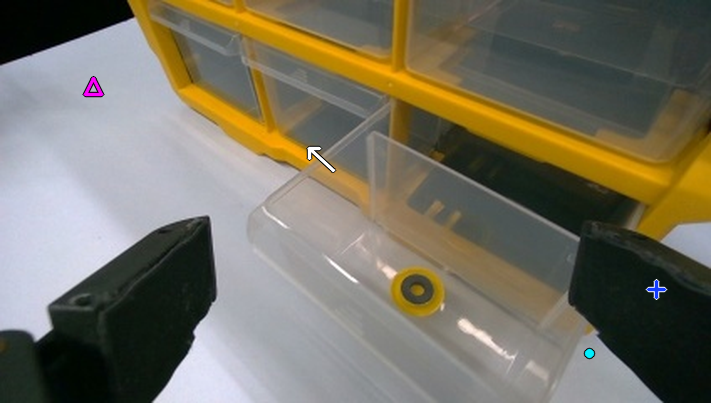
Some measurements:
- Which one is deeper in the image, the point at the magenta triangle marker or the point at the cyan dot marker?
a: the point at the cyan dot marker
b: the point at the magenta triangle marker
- b: the point at the magenta triangle marker
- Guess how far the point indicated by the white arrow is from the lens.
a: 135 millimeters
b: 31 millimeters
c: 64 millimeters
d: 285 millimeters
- d: 285 millimeters
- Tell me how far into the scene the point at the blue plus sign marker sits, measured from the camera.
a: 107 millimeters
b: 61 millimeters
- b: 61 millimeters
